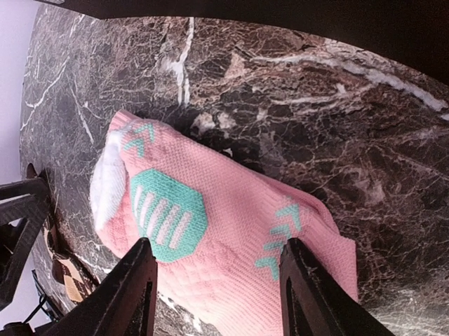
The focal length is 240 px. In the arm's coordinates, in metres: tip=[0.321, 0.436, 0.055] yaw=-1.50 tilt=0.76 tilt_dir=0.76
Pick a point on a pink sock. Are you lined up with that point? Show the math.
Pink sock: at (217, 220)
Spot straight below the gripper: (250, 235)
Gap right in the image ≈ -0.016 m
Gap up in the image ≈ 0.004 m
Image right, in the arm's axes = (cos(yaw), sin(yaw)) = (cos(-1.50), sin(-1.50)) = (0.071, -0.997)
Image up, in the arm's axes = (-sin(yaw), cos(yaw)) = (0.997, 0.071)
Move = gap right · image right + gap up · image up = -0.016 · (0.071, -0.997) + 0.004 · (0.997, 0.071) = (0.003, 0.016) m
New position = tip + move = (0.321, 0.436) + (0.003, 0.016) = (0.324, 0.452) m
Length of the move = √(0.003² + 0.016²) = 0.016 m
Lined up (within 0.02 m)? 0.016 < 0.02, so yes
